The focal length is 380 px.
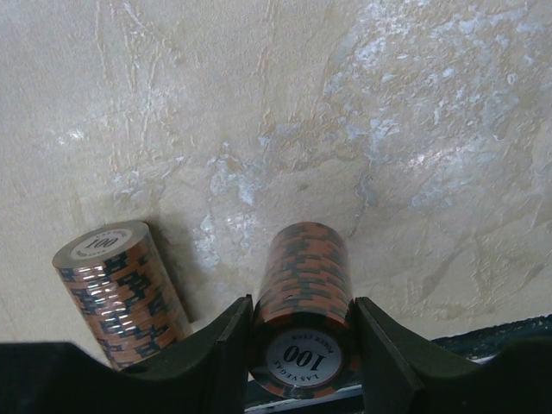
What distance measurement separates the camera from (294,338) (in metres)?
0.108

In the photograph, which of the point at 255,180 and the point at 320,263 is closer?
the point at 320,263

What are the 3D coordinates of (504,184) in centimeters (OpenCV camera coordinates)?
(10.6, -1.1, 16.3)

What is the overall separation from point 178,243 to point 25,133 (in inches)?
3.24

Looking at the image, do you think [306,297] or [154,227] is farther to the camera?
[154,227]

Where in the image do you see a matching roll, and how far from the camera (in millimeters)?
[114, 289], 160 millimeters

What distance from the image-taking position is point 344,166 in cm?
16.8

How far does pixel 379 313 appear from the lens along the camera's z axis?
108mm

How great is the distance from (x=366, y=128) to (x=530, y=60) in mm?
71

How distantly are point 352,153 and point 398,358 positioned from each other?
0.346ft

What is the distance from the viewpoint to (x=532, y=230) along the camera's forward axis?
0.171 m

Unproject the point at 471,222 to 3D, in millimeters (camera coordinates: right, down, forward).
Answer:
(94, 8, 172)

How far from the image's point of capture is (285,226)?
0.182 metres

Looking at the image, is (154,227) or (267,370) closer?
(267,370)

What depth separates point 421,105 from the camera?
0.154 meters

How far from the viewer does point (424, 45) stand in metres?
0.145

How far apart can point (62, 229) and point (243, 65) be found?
0.399ft

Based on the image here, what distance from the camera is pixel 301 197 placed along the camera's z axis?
176 millimetres
